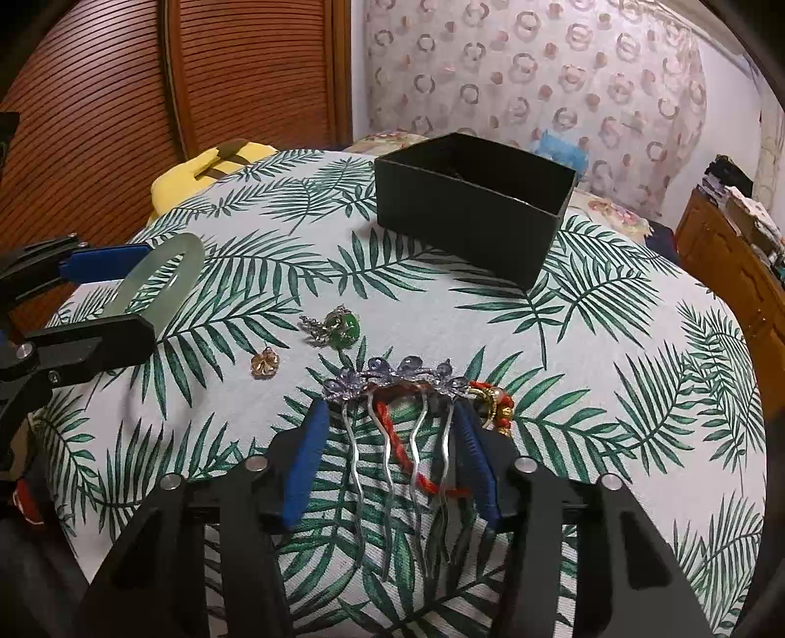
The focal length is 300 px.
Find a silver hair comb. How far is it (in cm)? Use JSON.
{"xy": [392, 379], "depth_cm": 13.6}
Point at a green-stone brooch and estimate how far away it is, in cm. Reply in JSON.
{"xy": [344, 324], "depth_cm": 15.3}
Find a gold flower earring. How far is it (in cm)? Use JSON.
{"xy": [266, 362], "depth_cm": 14.5}
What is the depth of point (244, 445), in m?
0.118
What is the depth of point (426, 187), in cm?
17.6
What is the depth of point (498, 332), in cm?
16.0
